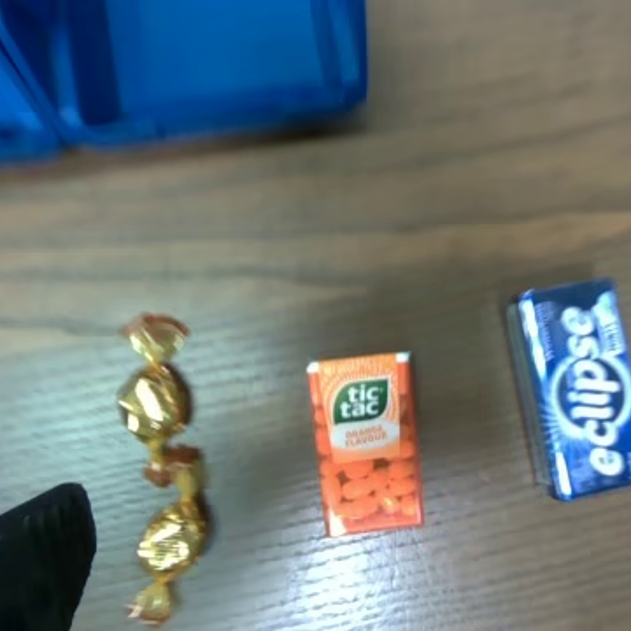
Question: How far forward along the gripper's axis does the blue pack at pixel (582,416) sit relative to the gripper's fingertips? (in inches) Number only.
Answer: 4.2

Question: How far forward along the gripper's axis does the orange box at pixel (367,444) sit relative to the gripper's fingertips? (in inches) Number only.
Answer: 3.8

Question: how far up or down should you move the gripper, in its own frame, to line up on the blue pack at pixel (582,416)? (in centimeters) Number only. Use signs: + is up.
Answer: -5.2

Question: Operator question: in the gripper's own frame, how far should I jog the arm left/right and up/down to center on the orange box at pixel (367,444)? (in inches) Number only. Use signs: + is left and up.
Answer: (0.1, -2.4)

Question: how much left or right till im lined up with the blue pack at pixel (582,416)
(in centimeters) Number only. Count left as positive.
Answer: -7.8

